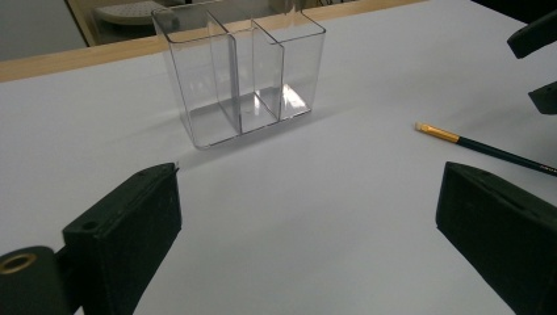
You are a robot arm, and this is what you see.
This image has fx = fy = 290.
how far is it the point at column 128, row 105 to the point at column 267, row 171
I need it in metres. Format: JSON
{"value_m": 0.170}

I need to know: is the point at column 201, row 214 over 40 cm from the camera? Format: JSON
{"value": false}

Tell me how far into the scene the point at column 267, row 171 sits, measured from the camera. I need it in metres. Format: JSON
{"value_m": 0.246}

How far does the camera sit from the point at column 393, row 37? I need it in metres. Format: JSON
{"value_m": 0.431}

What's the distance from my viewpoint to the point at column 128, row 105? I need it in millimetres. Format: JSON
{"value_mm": 297}

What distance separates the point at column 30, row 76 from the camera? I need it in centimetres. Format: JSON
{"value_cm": 35.4}

